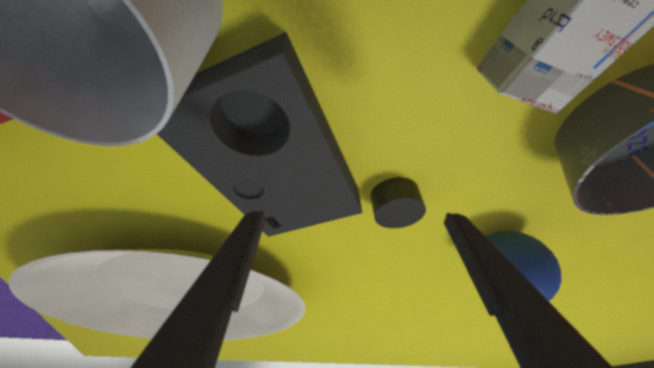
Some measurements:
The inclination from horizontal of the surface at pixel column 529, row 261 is 76 degrees.
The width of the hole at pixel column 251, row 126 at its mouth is 1.5 in.
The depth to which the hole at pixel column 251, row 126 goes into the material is 0.8 in.
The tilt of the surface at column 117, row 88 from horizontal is 88 degrees.
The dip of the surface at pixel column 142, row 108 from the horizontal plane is 89 degrees.
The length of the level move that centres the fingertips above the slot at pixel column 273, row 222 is 3.4 in.
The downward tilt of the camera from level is 42 degrees.
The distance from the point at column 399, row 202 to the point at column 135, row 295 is 13.5 in.
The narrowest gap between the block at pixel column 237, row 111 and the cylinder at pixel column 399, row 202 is 0.4 in.
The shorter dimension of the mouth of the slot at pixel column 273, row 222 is 0.3 in.
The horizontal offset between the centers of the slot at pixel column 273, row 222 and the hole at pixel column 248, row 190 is 1.5 in.
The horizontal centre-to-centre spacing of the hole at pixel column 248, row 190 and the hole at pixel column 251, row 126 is 1.9 in.
